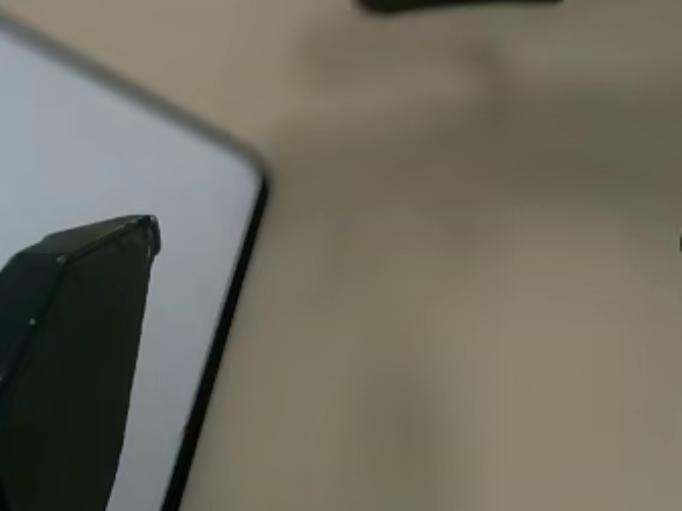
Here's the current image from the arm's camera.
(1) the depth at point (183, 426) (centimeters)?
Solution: Approximately 20.3 cm.
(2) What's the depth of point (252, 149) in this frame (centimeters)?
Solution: Around 27.1 cm.
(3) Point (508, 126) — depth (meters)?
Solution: Looks like 0.271 m.
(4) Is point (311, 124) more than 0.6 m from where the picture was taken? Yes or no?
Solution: no
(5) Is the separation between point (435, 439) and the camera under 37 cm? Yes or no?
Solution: yes
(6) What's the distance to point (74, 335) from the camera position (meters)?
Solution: I'd say 0.076 m.
